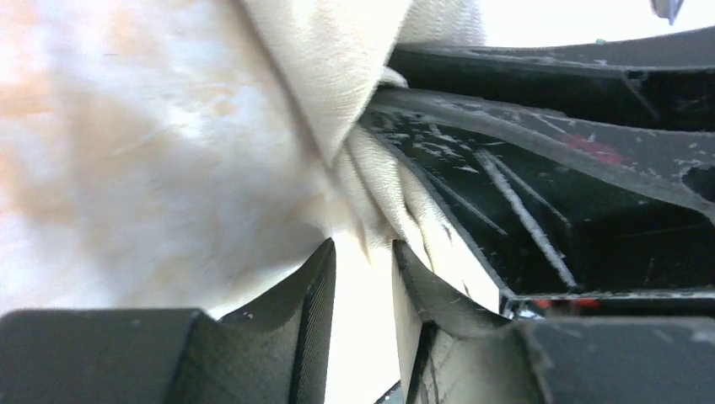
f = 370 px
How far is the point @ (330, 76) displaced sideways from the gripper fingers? 0.009 m left
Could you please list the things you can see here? I can see two dark gripper fingers, some pale fabric, a scratched black object and a glossy cream-and-tan surface.
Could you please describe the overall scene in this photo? This is a close-up view from a gripper, whose two dark fingers reach in from the bottom edge. Between and beyond them is pale, cream-coloured fabric beside a glossy, marbled-looking surface on the left. A scratched black object with a shiny surface fills much of the right side.
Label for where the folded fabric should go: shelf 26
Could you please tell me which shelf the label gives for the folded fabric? The label says the folded fabric should go on shelf 26.
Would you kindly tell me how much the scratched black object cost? I can't tell from the photo.
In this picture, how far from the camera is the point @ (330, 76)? ~0.093 m
